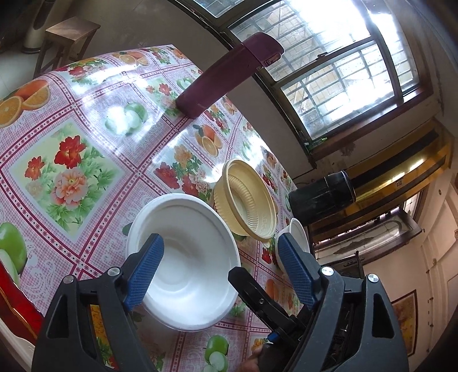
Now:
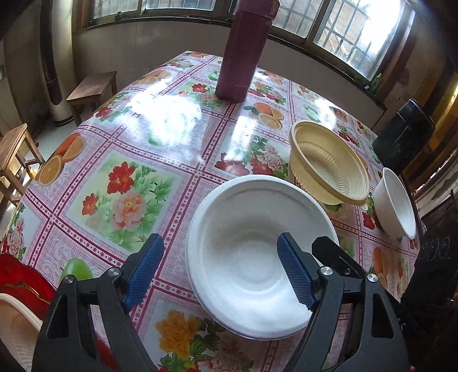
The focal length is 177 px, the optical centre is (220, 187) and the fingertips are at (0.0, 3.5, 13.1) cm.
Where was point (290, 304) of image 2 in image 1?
[197, 307]
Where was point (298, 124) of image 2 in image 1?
[235, 160]
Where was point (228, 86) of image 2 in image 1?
[191, 101]
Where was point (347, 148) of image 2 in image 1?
[266, 192]
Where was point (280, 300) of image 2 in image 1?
[189, 302]
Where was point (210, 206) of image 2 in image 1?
[151, 212]
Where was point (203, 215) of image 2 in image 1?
[144, 218]
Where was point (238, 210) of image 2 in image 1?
[167, 220]
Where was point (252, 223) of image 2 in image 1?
[174, 233]
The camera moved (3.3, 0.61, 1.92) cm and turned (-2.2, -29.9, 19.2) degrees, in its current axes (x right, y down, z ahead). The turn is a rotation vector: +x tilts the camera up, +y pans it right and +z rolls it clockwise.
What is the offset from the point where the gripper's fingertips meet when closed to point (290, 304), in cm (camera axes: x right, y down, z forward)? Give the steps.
Same point in image 1: (197, 307)
Lens distortion: too large to triangulate
Depth by eye: about 11.1 cm
Right of the camera: about 5.7 cm
Down from the camera: about 9.4 cm
From the fingertips = (right, down, depth) - fingertips = (5.7, 9.4, 11.1) - (0.0, 3.5, 13.1) = (5.7, 5.9, -2.0) cm
Between the fingers? no
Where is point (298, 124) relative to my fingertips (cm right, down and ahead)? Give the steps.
Same point in image 1: (235, 160)
Lens distortion: too large to triangulate
Depth by eye: about 21.7 cm
Right of the camera: about 10.9 cm
Down from the camera: about -8.8 cm
From the fingertips = (right, down, depth) - fingertips = (10.9, -8.8, 21.7) - (0.0, 3.5, 13.1) = (10.9, -12.3, 8.6) cm
Between the fingers? no
